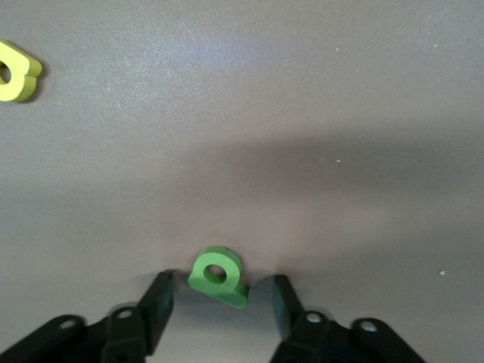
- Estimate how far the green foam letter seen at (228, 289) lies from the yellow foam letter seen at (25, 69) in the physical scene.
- 13.9 centimeters
